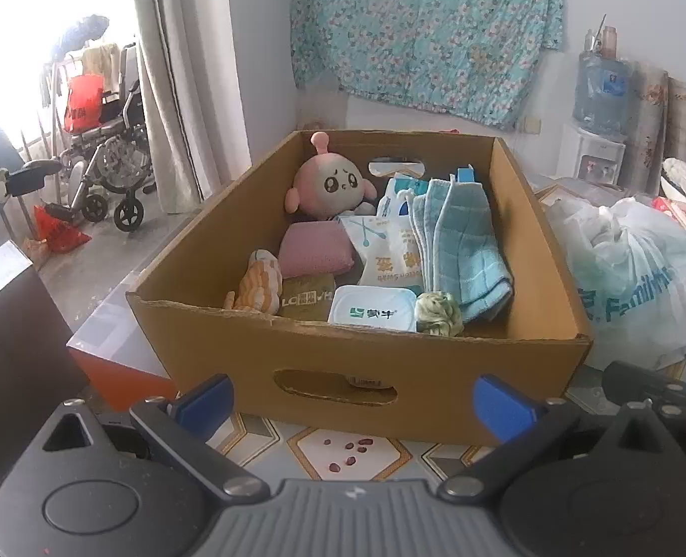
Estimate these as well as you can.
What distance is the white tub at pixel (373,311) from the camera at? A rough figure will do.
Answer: I'd estimate 0.28 metres.
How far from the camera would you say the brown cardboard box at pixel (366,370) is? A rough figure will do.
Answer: The brown cardboard box at pixel (366,370) sits about 0.21 metres away.
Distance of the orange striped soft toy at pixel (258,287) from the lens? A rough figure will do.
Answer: 0.33 metres or so.
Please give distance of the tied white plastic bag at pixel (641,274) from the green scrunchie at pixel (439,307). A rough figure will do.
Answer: Close to 0.20 metres.
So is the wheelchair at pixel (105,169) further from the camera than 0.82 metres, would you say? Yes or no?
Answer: Yes.
